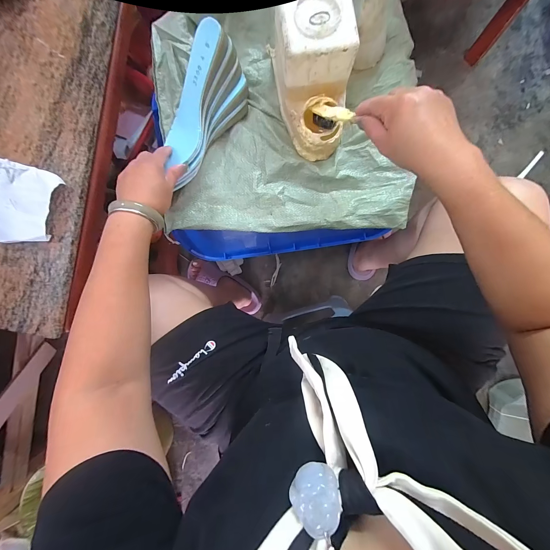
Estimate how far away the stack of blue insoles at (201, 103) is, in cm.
41.1
